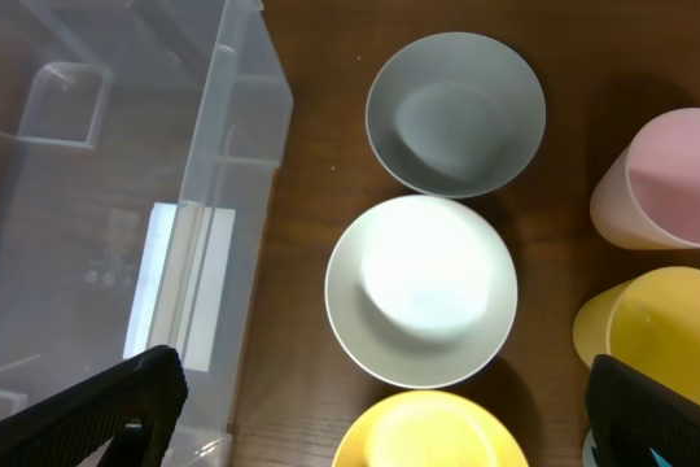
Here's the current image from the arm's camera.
Q1. If the pink cup were knocked straight sideways toward the farther of the photo's left and right edges, which edge would it head for, left or right? Answer in JSON.
A1. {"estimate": "left"}

Q2. To tow the pink cup closer to the centre of the photo, which side of it should the rope be tied to, left or right? Answer in JSON.
A2. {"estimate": "left"}

